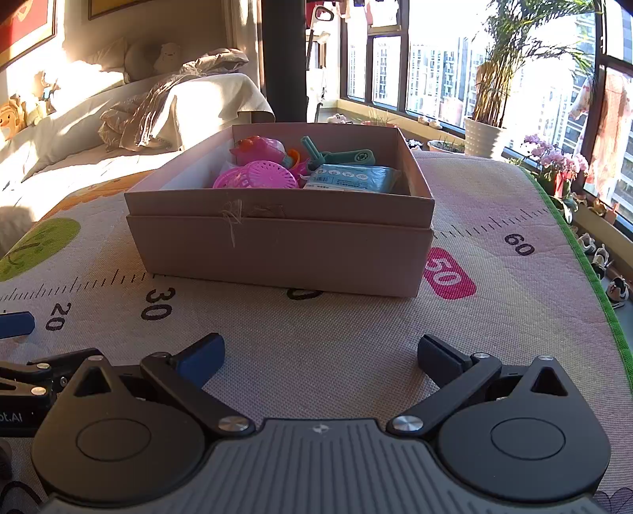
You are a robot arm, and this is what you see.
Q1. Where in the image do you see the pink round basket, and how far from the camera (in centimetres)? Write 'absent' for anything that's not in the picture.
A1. [261, 176], 21.1 centimetres

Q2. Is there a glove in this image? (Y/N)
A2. N

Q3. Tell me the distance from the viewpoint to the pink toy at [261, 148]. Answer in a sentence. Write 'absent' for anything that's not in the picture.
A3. It's 26.5 centimetres away.

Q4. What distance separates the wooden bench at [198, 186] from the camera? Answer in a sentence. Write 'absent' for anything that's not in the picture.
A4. absent

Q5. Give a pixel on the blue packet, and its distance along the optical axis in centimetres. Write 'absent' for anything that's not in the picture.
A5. [352, 178], 20.7 centimetres

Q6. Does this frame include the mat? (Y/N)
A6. Y

